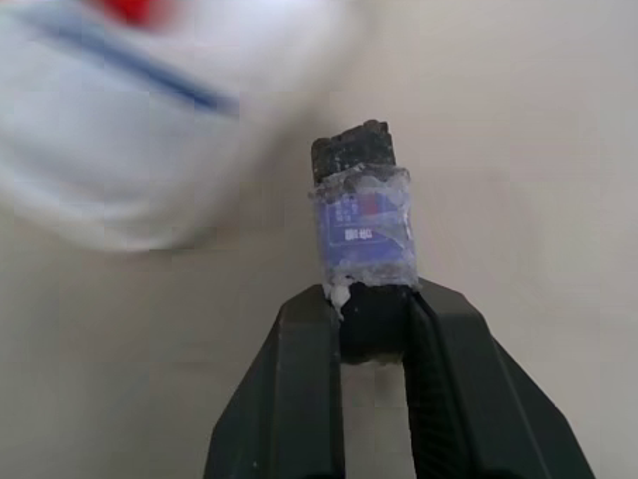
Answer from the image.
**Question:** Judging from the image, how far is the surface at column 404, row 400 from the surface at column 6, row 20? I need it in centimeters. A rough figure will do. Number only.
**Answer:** 14

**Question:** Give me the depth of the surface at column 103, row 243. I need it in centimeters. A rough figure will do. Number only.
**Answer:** 13

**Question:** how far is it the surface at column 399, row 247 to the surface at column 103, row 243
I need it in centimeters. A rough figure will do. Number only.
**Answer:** 7

